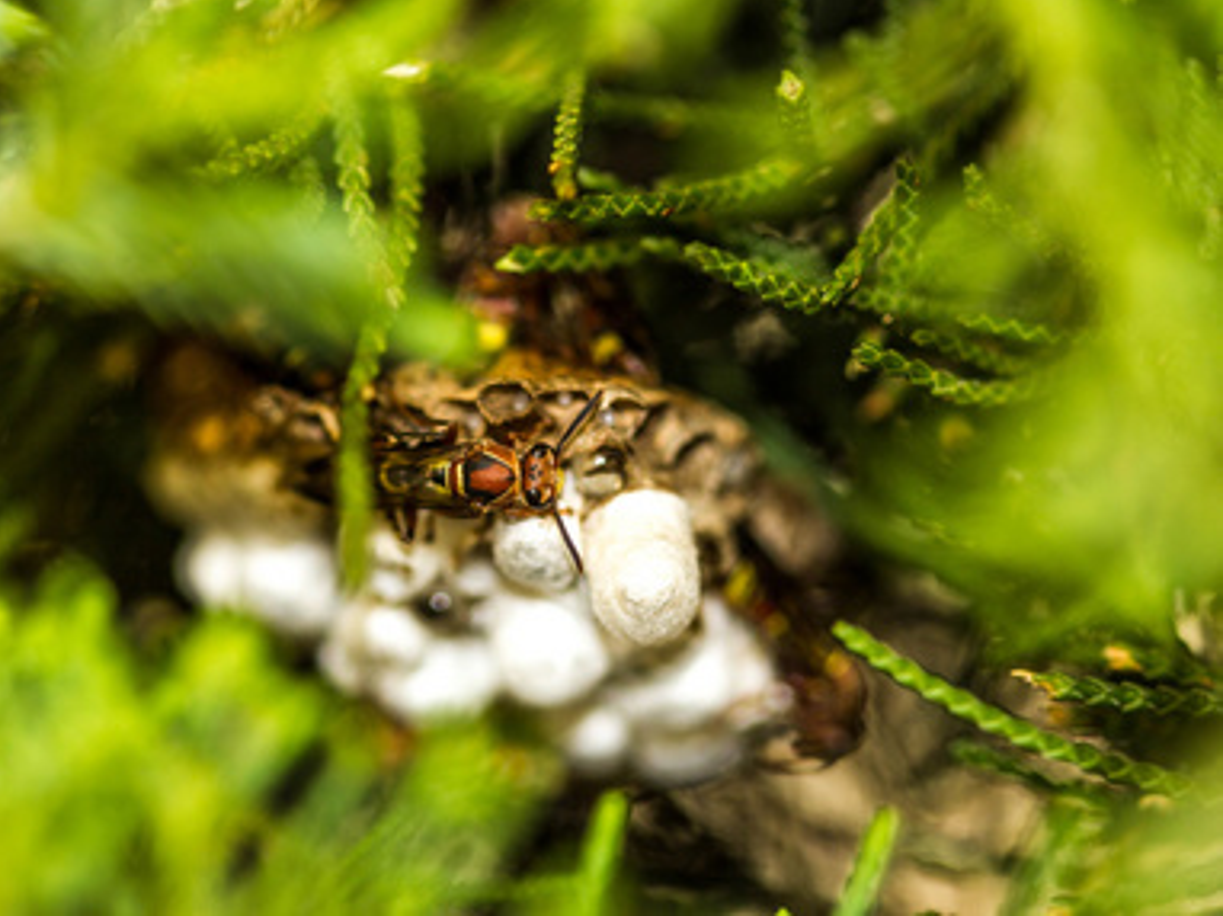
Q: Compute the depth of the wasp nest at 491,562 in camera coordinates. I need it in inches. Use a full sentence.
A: In camera coordinates, the wasp nest at 491,562 has a depth of 4.3 in.
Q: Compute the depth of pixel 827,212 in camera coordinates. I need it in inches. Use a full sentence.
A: In camera coordinates, pixel 827,212 has a depth of 4.5 in.
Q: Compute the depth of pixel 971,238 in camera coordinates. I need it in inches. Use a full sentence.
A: In camera coordinates, pixel 971,238 has a depth of 4.3 in.
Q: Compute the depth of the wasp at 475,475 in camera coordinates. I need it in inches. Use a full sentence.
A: In camera coordinates, the wasp at 475,475 has a depth of 4.0 in.
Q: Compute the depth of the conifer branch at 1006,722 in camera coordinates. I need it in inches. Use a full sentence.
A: In camera coordinates, the conifer branch at 1006,722 has a depth of 4.0 in.
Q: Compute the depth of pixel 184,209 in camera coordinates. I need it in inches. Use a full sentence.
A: In camera coordinates, pixel 184,209 has a depth of 3.9 in.
